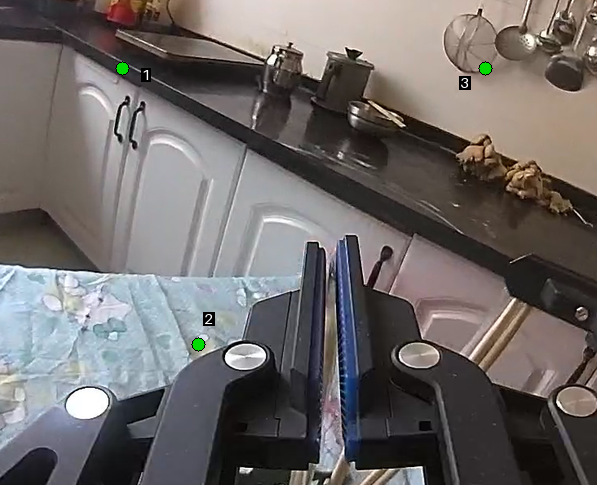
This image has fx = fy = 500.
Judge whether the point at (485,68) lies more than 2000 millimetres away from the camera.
No.
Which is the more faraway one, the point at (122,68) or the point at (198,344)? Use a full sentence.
Of the two, the point at (122,68) and the point at (198,344), the farther is the point at (122,68).
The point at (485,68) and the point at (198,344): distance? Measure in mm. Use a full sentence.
Taking depth into account, the point at (485,68) and the point at (198,344) are 1019 millimetres apart.
